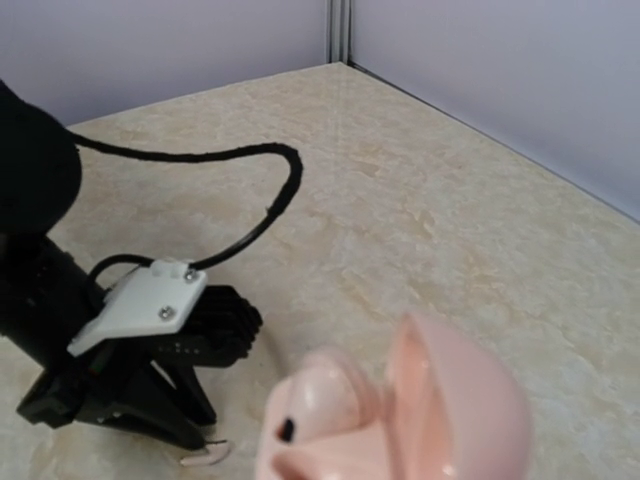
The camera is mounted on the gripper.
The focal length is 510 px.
**Find the depth of the surface at (x=265, y=289).**
About 0.425 m

**Camera-to-surface at (x=533, y=24) range?**
About 0.576 m

**How far into the scene is the surface at (x=393, y=21), counting from the camera?**
About 0.792 m

**Distance of the surface at (x=500, y=113) relative to the surface at (x=393, y=21)?**
About 0.254 m

**Say the depth of the surface at (x=127, y=194).**
About 0.540 m

**please estimate depth for the surface at (x=376, y=379)**
About 0.353 m

**How distant is the surface at (x=265, y=289) from the surface at (x=61, y=136)?**
About 0.248 m

**Is the surface at (x=61, y=136) located more distant from the camera compared to the surface at (x=500, y=113)? Return a boolean.**
False

